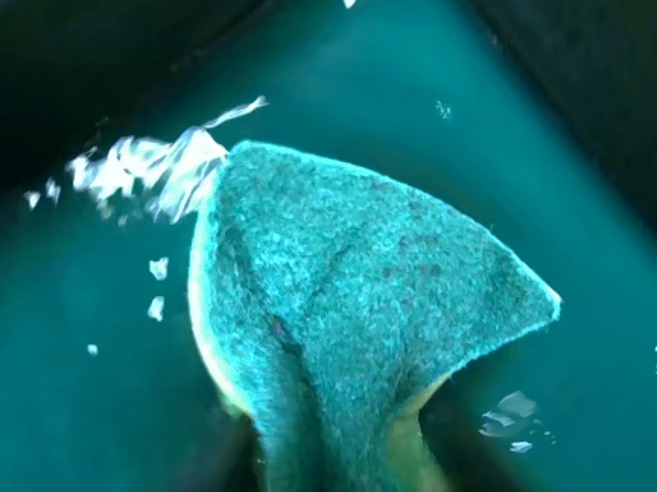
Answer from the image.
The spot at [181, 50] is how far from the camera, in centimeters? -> The spot at [181, 50] sits about 10.5 centimeters away.
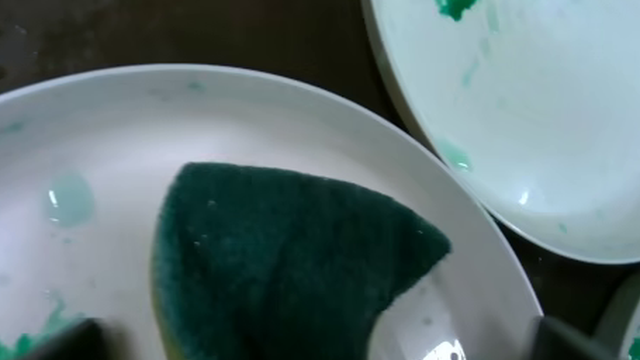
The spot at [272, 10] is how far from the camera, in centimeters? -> The spot at [272, 10] sits about 14.3 centimeters away.
